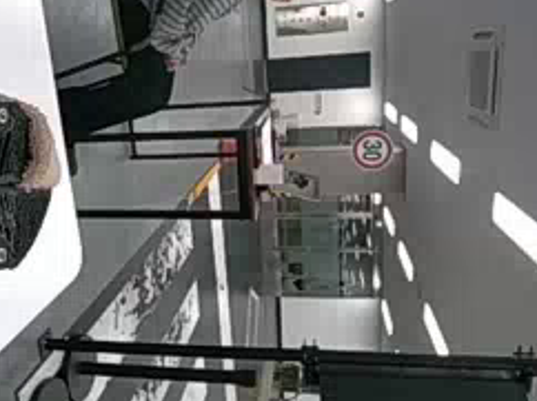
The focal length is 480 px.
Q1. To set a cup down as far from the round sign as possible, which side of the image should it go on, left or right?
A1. left

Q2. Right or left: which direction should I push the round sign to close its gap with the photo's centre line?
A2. left

